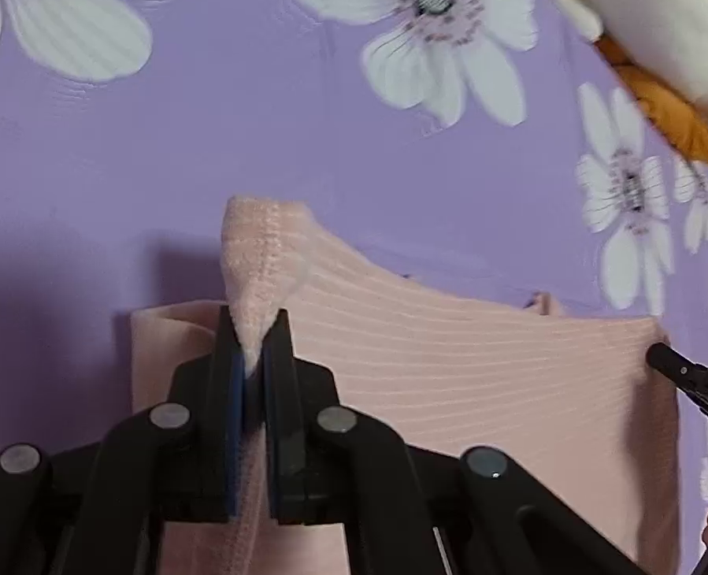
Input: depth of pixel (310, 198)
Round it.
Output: about 22 cm
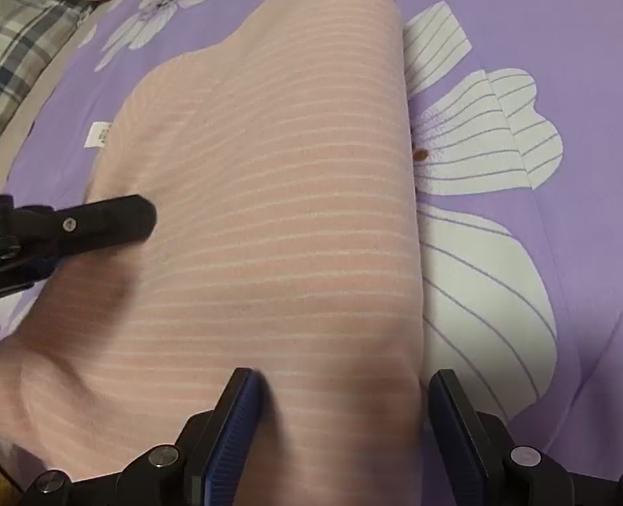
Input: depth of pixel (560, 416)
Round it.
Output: about 9 cm
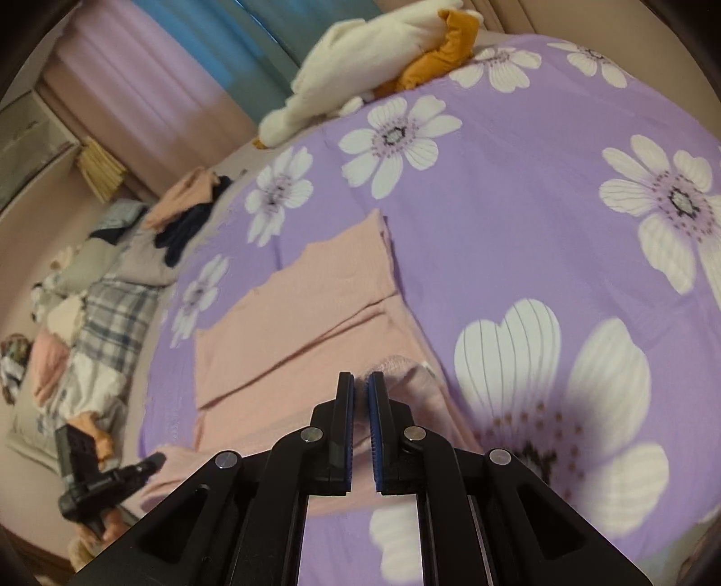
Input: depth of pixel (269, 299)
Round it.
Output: about 40 cm
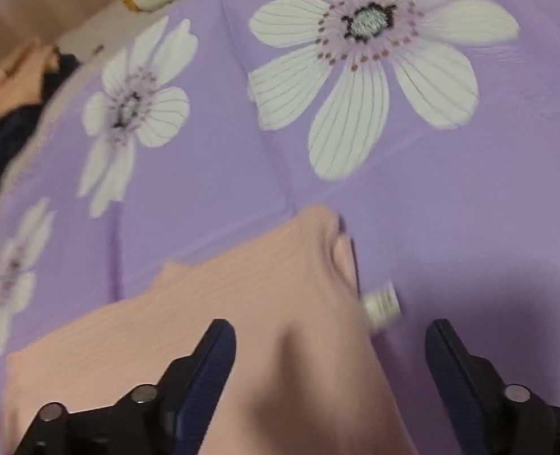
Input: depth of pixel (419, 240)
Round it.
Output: about 17 cm
